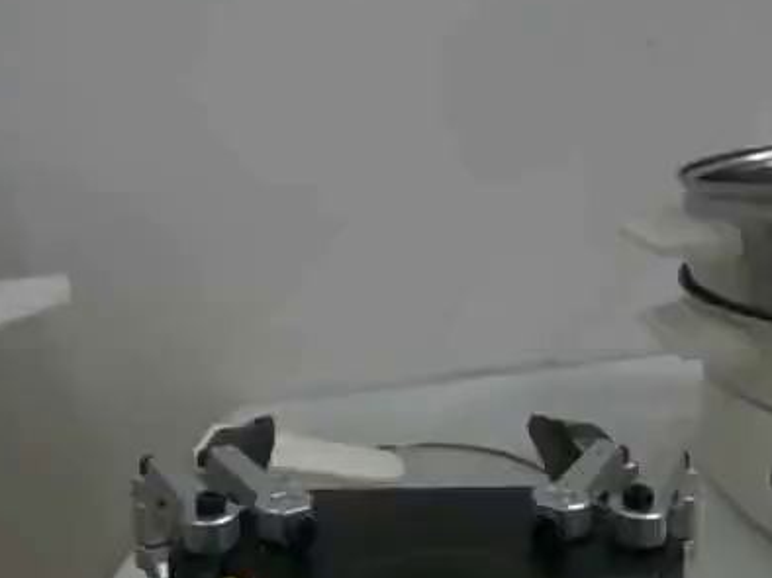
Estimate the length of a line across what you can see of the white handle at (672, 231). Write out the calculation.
True span: about 6.8 cm
Edge pixels: (622, 225), (738, 241)
Span in pixels = sqrt((738 - 622)^2 + (241 - 225)^2) = 117 px
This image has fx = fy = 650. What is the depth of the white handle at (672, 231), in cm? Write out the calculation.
Depth = focal length * true span / span in pixels = 650 * 6.8 / 117 = 37.8 cm
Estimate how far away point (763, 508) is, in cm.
37.6
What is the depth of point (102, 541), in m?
0.88
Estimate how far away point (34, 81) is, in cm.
72.2
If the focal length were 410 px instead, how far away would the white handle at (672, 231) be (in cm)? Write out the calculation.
Depth = focal length * true span / span in pixels = 410 * 6.8 / 117 = 23.8 cm
